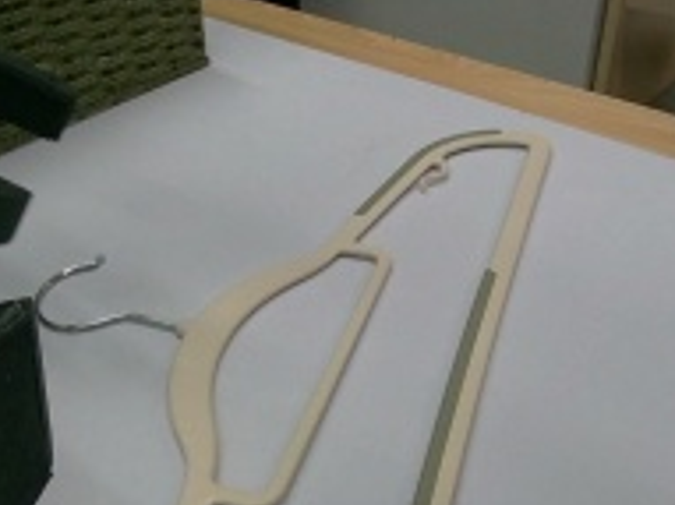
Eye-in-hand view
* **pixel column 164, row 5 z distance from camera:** 51cm.
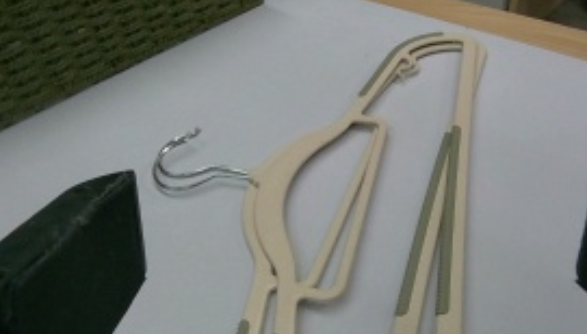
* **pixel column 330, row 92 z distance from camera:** 39cm.
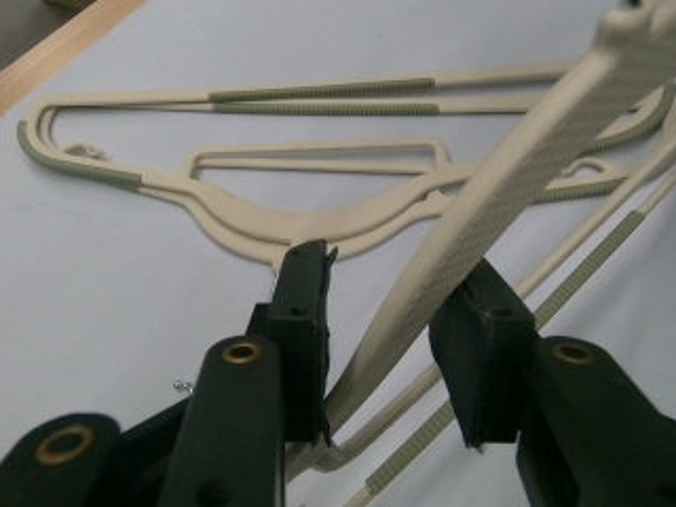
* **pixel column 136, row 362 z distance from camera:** 22cm.
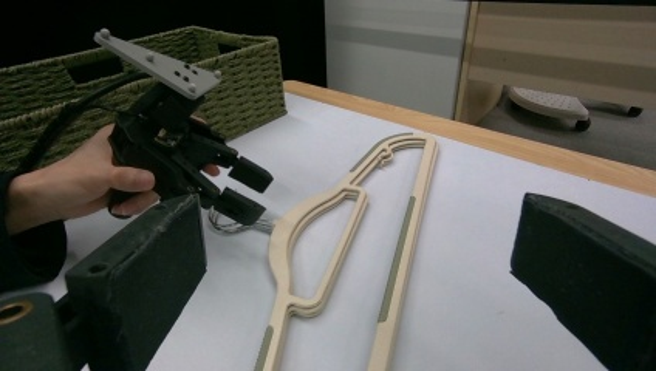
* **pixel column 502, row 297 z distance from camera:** 26cm.
